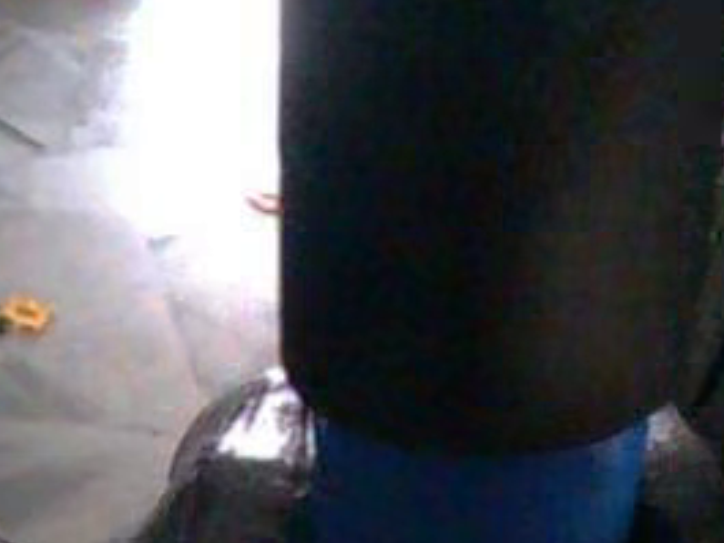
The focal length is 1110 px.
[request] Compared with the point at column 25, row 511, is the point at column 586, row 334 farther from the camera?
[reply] No.
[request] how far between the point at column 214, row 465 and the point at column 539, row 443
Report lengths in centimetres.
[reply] 2.2
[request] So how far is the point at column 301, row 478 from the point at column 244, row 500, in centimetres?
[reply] 0.4
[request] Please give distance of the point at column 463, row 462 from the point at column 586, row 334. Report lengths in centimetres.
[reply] 1.0
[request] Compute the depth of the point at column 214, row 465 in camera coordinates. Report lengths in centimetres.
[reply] 7.1
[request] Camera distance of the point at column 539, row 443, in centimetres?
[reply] 6.1
